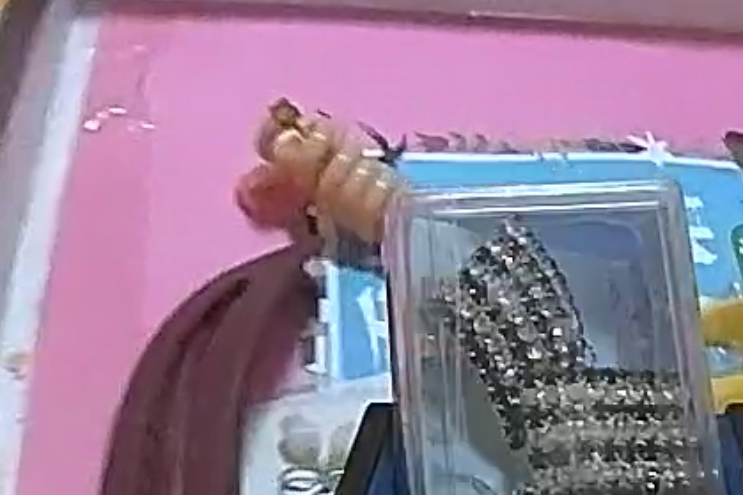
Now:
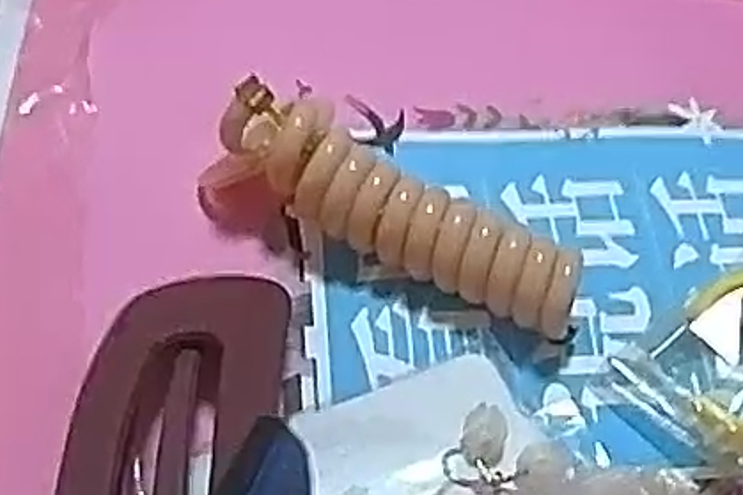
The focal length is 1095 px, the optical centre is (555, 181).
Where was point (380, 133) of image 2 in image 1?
[386, 152]
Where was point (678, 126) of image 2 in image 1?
[635, 153]
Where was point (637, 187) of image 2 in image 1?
hidden
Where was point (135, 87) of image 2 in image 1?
[185, 111]
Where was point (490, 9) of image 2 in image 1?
[481, 56]
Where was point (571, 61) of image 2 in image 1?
[548, 99]
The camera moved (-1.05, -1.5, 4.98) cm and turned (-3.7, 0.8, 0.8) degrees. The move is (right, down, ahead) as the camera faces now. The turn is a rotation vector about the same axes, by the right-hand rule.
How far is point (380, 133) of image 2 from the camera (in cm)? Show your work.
Same point in image 1: (386, 152)
Lens distortion: small
Corrected for the turn = (386, 152) rotated by (3.7, -0.8, -0.8) degrees = (369, 83)
Shift in y = 83 - 133 = -50 px
Pixels from centre = 83 - 181 = -98 px
Depth = (focal length · move down - pixels from centre · move ahead) / shift = (1095 · (-1.5) - (-98) · 4.98) / (-50) = (-1642.5 - (-488.04)) / (-50) = -1154.46 / (-50) = 23.1 cm
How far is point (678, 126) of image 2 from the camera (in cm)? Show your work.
Same point in image 1: (635, 153)
Lens distortion: small
Corrected for the turn = (635, 153) rotated by (3.7, -0.8, -0.8) degrees = (619, 81)
Shift in x = 619 - 678 = -59 px
Pixels from centre = 619 - 555 = 64 px
Depth = (focal length · move right - pixels from centre · move ahead) / shift = (1095 · (-1.05) - 64 · 4.98) / (-59) = (-1149.75 - 318.72) / (-59) = -1468.47 / (-59) = 24.9 cm
